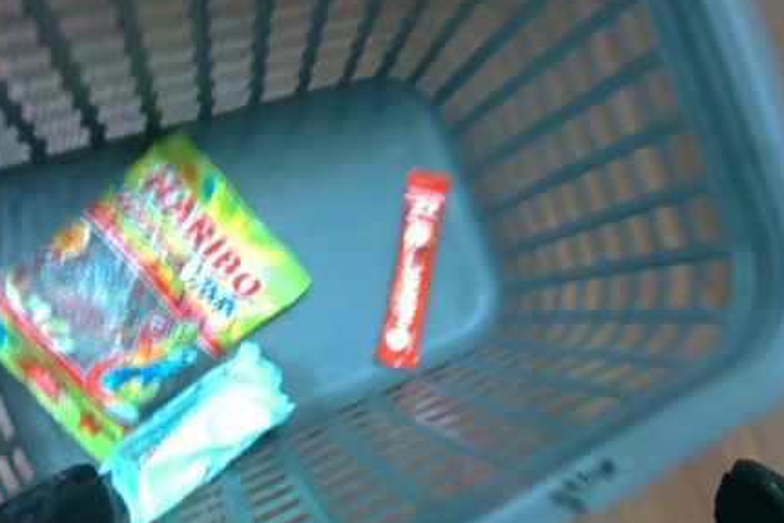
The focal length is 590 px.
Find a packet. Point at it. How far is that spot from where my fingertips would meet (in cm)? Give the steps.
Where the fingertips would meet: at (412, 498), depth: about 9.5 cm
Packet: at (106, 321), depth: about 36.4 cm
Forward = object depth - fingertip depth = 36.4 - 9.5 = 26.9 cm
Right of the fingertips: about -19.2 cm
Down from the fingertips: about -1.4 cm
Distance = sqrt(forward^2 + right^2 + down^2) = sqrt(26.9^2 + (-19.2)^2 + (-1.4)^2) = 33.1 cm
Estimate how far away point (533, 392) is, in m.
0.321
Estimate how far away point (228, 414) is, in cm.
35.8
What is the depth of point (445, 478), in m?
0.260
